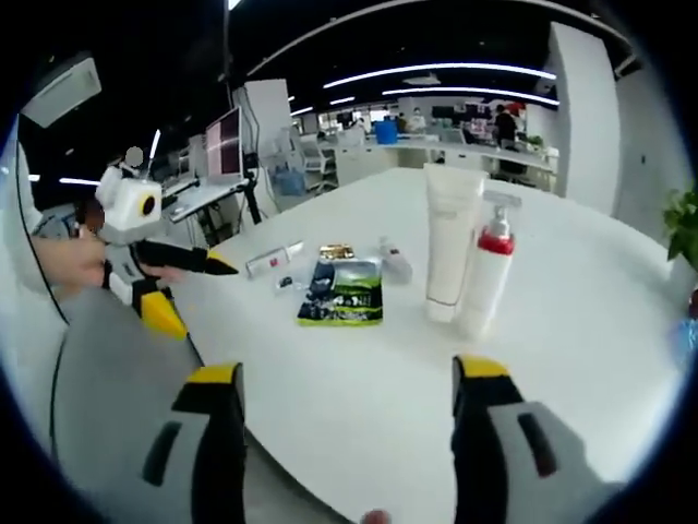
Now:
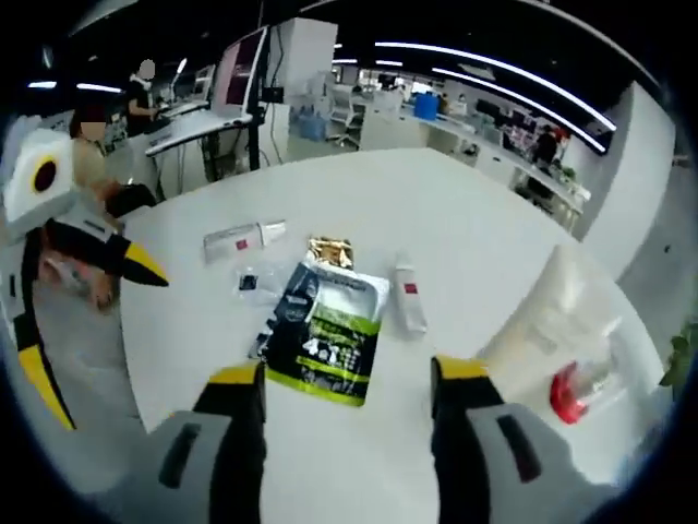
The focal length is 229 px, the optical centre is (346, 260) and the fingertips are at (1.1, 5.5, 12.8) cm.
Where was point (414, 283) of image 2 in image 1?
[396, 249]
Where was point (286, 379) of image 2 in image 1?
[324, 322]
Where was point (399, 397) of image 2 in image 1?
[405, 314]
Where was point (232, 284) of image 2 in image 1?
[274, 285]
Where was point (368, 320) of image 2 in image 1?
[372, 279]
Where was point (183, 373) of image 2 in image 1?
[254, 340]
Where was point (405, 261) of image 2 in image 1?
[387, 240]
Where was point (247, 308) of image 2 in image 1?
[289, 294]
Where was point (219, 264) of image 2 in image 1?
[260, 279]
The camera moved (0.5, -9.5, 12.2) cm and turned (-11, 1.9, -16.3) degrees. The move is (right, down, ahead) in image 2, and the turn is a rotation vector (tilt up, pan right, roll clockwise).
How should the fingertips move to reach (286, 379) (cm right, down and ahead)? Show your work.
In image 1: (324, 322)
Lens distortion: too large to triangulate
Estimated depth ≈ 18.1 cm
Right of the camera ≈ -5.5 cm
Down from the camera ≈ 10.7 cm
From the fingertips = (right, down, depth) - fingertips = (-5.5, 10.7, 18.1) - (1.1, 5.5, 12.8) = (-6.6, 5.2, 5.3) cm
Between the fingers? no
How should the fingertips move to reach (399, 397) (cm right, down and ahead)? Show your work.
In image 1: (405, 314)
Lens distortion: too large to triangulate
Estimated depth ≈ 18.1 cm
Right of the camera ≈ 4.9 cm
Down from the camera ≈ 12.8 cm
From the fingertips = (right, down, depth) - fingertips = (4.9, 12.8, 18.1) - (1.1, 5.5, 12.8) = (3.8, 7.3, 5.3) cm
Between the fingers? no
